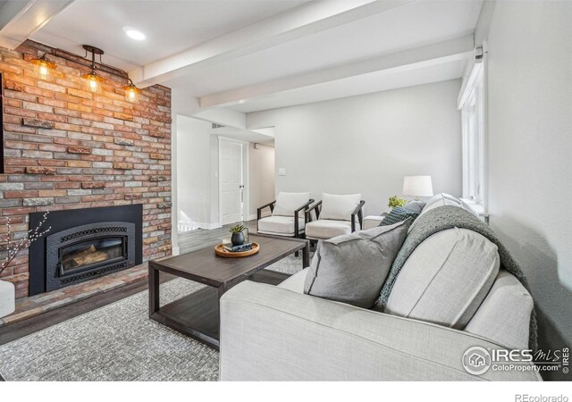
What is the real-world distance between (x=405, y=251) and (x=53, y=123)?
10.9ft

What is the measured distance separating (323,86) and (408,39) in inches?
55.2

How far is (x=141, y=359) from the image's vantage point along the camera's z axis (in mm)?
1542

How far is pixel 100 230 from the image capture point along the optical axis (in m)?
3.00

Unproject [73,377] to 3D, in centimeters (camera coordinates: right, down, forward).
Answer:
(-112, 93, 141)

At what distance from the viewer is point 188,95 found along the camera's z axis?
162 inches

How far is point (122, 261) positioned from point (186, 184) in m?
3.32

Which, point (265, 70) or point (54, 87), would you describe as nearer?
point (54, 87)

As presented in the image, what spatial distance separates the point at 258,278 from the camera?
2.49 m

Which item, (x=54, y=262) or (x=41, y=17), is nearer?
(x=41, y=17)

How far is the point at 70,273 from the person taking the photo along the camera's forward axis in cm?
271

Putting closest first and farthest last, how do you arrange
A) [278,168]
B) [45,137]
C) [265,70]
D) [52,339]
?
[52,339] < [45,137] < [265,70] < [278,168]

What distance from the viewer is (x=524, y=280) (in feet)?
2.63

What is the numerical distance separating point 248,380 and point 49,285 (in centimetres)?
271

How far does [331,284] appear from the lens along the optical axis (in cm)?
96

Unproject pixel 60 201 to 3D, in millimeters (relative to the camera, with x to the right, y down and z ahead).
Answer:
(-2268, 4, 2688)

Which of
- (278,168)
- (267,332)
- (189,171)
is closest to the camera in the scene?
(267,332)

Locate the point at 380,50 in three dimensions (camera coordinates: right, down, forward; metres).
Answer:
(0.99, -1.59, 2.82)

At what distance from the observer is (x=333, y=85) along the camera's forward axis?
386cm

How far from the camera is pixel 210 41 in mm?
2582

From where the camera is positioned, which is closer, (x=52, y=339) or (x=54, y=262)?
(x=52, y=339)

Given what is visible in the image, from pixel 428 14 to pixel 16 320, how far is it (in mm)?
4074

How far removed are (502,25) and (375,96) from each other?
2761 millimetres
